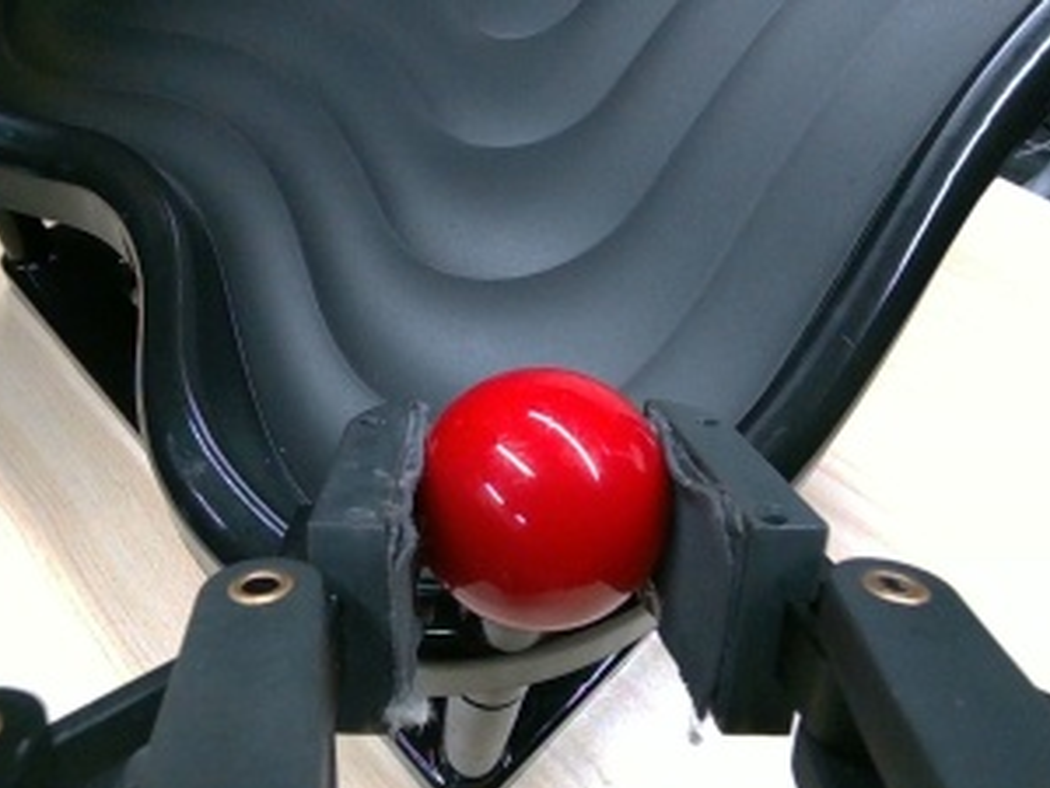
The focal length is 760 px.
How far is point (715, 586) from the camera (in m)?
0.077
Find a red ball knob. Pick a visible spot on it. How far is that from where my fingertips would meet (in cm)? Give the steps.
Where the fingertips would meet: pixel (525, 464), depth: about 11.2 cm
Red ball knob: pixel (544, 488), depth: about 8.5 cm
Forward = object depth - fingertip depth = 8.5 - 11.2 = -2.7 cm
Right of the fingertips: about 0.0 cm
Down from the fingertips: about 0.1 cm
Straight-line distance = sqrt(forward^2 + right^2 + down^2) = sqrt((-2.7)^2 + 0.0^2 + 0.1^2) = 2.7 cm
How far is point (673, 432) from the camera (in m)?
0.095
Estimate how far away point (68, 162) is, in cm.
17.1
